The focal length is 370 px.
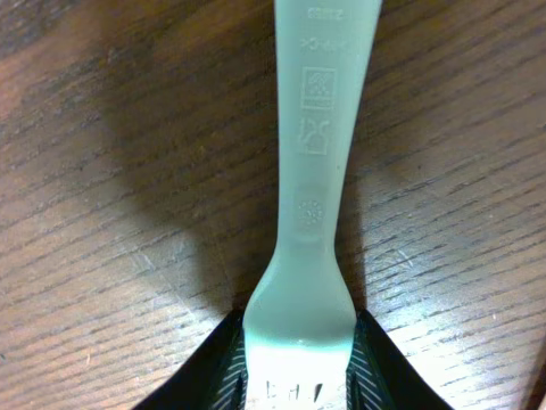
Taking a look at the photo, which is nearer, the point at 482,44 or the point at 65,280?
the point at 482,44

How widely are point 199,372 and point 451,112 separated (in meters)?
0.07

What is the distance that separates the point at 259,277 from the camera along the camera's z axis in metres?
0.09

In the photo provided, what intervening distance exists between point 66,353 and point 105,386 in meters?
0.01

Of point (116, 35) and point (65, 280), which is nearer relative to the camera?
point (116, 35)

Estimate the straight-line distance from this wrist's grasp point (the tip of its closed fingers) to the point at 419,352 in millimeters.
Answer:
35

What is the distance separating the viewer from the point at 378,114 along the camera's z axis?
0.235ft

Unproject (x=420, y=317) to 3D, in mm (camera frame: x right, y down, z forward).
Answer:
(38, 29, 93)

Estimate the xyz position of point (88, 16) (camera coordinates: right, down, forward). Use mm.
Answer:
(-33, -34, 68)

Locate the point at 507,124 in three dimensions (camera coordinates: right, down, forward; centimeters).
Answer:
(4.7, -1.6, 7.1)

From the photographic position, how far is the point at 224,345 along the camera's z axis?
0.236ft

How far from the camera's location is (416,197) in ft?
0.26

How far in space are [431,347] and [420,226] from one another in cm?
3.9

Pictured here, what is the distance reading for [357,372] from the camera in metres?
0.07

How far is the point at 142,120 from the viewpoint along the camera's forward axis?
0.248ft

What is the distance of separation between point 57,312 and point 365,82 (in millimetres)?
95

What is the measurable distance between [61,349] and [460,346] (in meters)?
0.11

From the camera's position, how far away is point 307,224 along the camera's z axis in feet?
0.26

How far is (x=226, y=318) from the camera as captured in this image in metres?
0.09

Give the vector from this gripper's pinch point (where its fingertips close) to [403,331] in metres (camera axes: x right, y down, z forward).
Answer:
(0.029, -0.001, 0.001)

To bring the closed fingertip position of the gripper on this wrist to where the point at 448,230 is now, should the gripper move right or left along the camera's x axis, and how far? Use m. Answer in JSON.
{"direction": "right", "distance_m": 0.034}

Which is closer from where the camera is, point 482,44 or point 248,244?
point 482,44

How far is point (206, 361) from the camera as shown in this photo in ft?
0.21

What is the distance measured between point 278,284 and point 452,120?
0.167 ft
